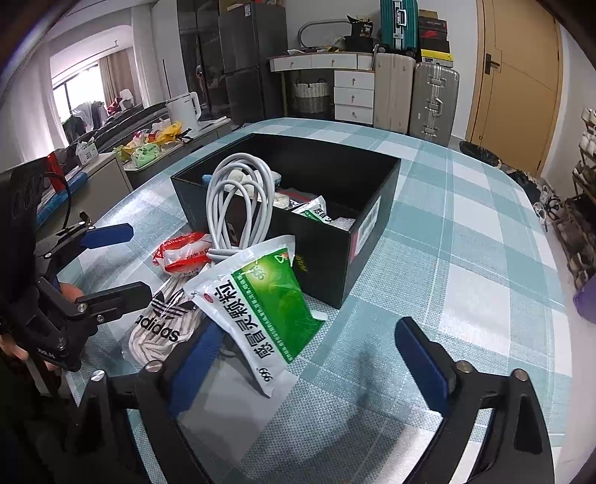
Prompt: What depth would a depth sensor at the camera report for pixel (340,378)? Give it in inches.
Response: 5.1 inches

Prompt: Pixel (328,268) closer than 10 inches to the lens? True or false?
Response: true

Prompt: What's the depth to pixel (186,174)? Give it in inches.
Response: 7.3 inches

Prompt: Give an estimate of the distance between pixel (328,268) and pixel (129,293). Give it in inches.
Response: 4.9 inches

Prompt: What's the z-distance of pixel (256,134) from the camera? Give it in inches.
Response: 9.2 inches

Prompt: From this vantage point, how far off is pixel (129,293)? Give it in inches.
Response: 4.1 inches

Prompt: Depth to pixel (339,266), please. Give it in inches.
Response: 5.1 inches

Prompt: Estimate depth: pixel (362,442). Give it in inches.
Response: 3.9 inches

